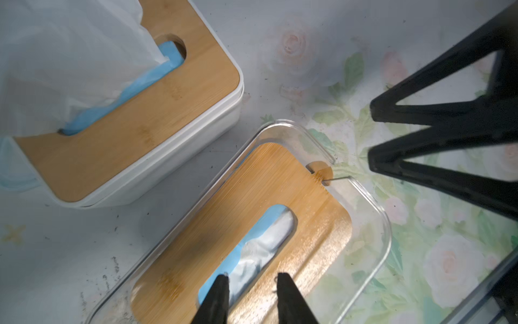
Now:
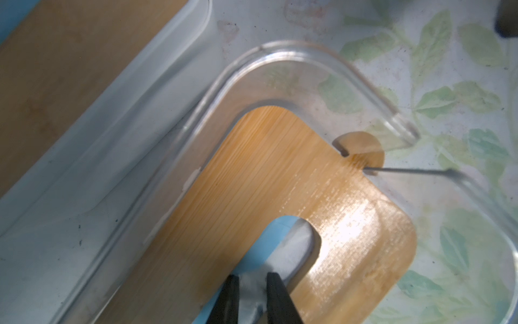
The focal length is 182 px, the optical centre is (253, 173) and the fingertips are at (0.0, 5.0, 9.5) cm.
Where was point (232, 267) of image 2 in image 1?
[243, 235]
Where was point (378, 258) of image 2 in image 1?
[330, 236]
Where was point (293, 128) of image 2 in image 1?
[284, 155]
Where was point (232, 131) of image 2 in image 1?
[252, 153]
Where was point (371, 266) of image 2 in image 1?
[326, 241]
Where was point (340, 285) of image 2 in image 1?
[307, 251]
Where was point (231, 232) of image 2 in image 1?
[246, 211]
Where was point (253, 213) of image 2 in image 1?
[260, 200]
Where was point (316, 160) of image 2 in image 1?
[296, 173]
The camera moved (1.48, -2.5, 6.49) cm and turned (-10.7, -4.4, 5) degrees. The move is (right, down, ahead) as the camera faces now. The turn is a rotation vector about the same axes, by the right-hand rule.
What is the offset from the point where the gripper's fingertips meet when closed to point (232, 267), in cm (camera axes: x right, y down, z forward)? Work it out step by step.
In image 1: (243, 235)
Lens distortion: small
Without the rotation = (243, 235) rotated by (10.7, 4.4, -5) degrees = (261, 199)
Parallax in y = 199 − 267 = -68 px
Pixels from centre = 199 − 173 = 26 px
Depth = (focal length × move down − pixels from centre × move ahead) / parallax = (182 × (-2.5) − 26 × 6.49) / (-68) = (-455 − 168.74) / (-68) = -623.74 / (-68) = 9.2 cm
Right of the camera ≈ -1.1 cm
Down from the camera ≈ 4.4 cm
From the fingertips = (right, down, depth) − fingertips = (-1.1, 4.4, 9.2) − (0.0, 5.0, 9.5) = (-1.1, -0.6, -0.3) cm
Between the fingers? yes
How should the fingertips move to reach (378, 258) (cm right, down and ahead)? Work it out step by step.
In image 1: (330, 236)
Lens distortion: small
Without the rotation = (330, 236) rotated by (10.7, 4.4, -5) degrees = (347, 194)
Parallax in y = 194 − 258 = -64 px
Pixels from centre = 194 − 173 = 21 px
Depth = (focal length × move down − pixels from centre × move ahead) / parallax = (182 × (-2.5) − 21 × 6.49) / (-64) = (-455 − 136.29) / (-64) = -591.29 / (-64) = 9.2 cm
Right of the camera ≈ 6.4 cm
Down from the camera ≈ 4.0 cm
From the fingertips = (right, down, depth) − fingertips = (6.4, 4.0, 9.2) − (0.0, 5.0, 9.5) = (6.4, -1.0, -0.3) cm
Between the fingers? no
